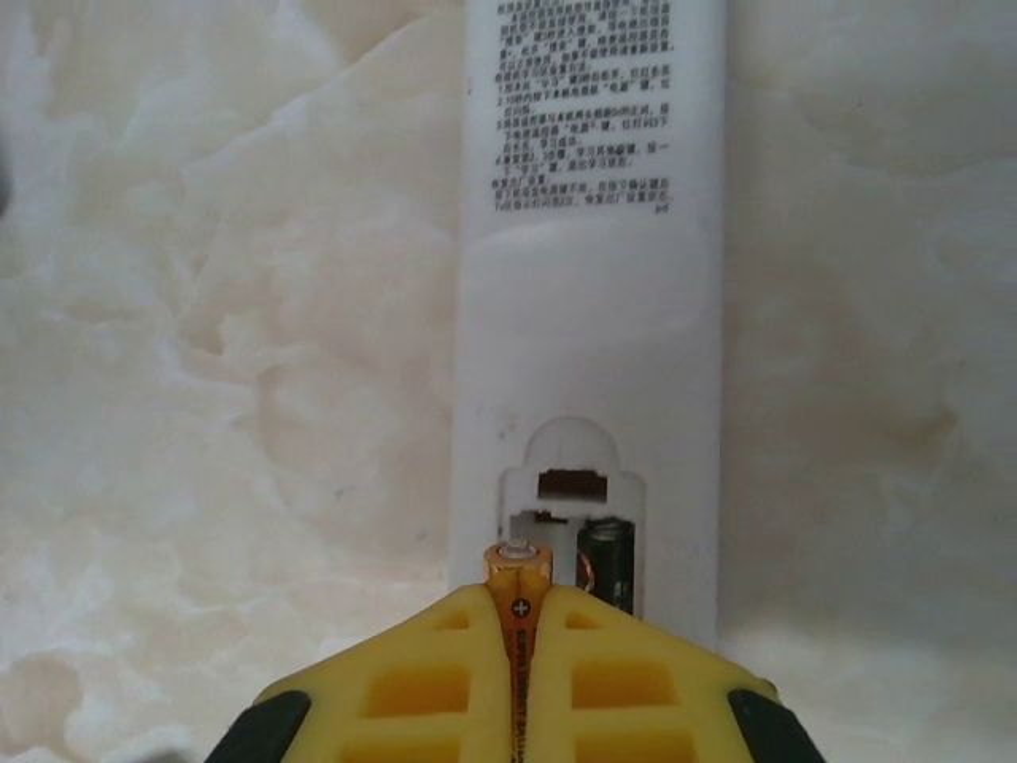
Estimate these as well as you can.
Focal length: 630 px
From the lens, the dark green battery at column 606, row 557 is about 11 cm away.
